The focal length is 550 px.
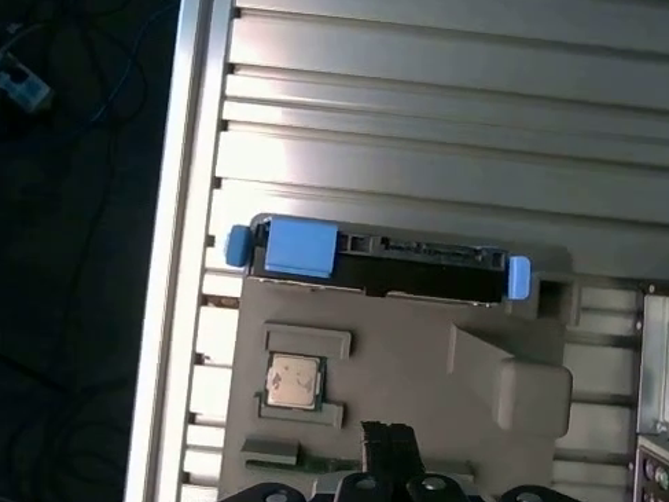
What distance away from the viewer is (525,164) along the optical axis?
14.47 inches

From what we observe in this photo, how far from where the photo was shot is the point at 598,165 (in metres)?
0.370

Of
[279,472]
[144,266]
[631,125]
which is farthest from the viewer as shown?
[144,266]

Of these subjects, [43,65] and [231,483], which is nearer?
[231,483]

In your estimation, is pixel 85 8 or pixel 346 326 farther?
pixel 85 8

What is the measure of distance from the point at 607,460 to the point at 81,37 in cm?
125.7

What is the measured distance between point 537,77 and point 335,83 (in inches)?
5.51

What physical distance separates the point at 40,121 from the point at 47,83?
0.086 meters

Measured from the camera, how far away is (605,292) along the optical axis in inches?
14.40

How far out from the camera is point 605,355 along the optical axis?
365 millimetres

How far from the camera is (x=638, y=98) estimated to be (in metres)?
0.367

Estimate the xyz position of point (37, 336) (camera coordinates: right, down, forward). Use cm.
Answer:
(-63.4, 18.2, 117.3)

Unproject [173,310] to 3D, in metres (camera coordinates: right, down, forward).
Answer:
(-0.109, 0.040, 0.374)

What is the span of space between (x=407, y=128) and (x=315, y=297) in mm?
131

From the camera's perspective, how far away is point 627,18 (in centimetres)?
36.8

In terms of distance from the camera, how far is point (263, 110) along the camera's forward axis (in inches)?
14.60

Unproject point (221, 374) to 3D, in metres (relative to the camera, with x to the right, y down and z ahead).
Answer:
(-0.075, 0.083, 0.368)

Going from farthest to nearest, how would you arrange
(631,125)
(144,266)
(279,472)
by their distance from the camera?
(144,266) > (631,125) > (279,472)

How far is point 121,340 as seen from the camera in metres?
1.171

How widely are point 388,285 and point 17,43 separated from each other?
4.201 feet

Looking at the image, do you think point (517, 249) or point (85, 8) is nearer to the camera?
point (517, 249)

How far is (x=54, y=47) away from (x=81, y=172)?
28.3 centimetres

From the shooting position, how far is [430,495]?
0.346ft
